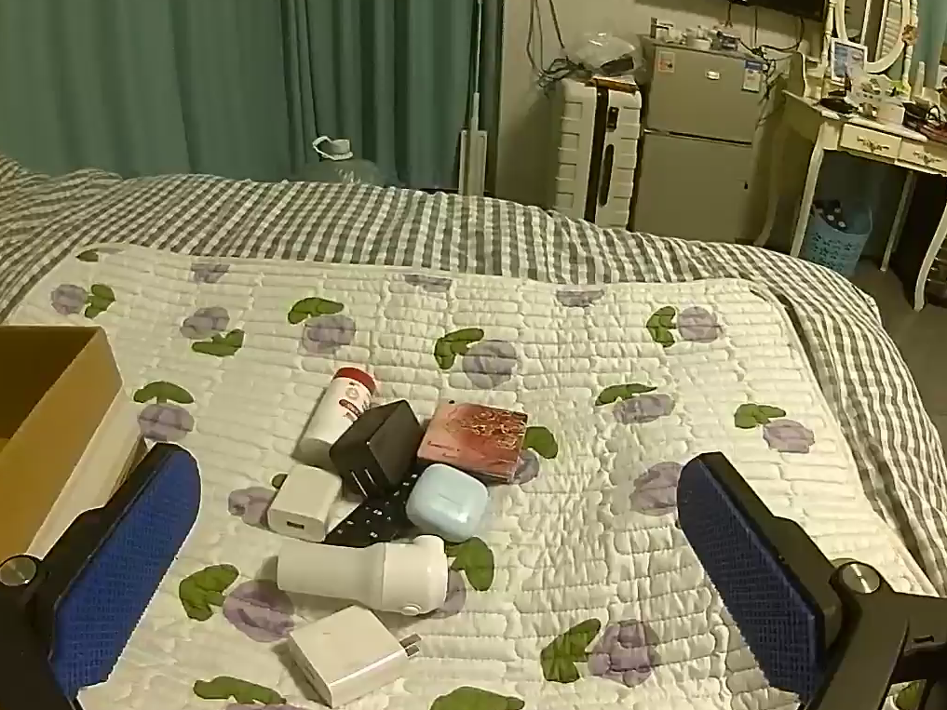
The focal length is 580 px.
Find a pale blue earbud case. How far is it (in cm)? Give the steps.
Position in the image: (447, 502)
Edges: (412, 489), (483, 519)
Apparent size = sqrt((483 - 412)^2 + (519 - 489)^2) = 77 px
Physical size ≈ 4.8 cm
Distance from the camera = focal length * physical size / apparent size = 580 * 4.8 / 77 = 36.2 cm
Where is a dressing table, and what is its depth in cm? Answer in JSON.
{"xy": [881, 144], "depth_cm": 148.9}
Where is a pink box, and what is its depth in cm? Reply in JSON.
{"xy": [475, 436], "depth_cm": 40.1}
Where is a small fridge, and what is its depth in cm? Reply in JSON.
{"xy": [699, 134], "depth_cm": 173.1}
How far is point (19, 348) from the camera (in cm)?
33.2
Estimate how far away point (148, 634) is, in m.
0.253
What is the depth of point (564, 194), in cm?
188.5
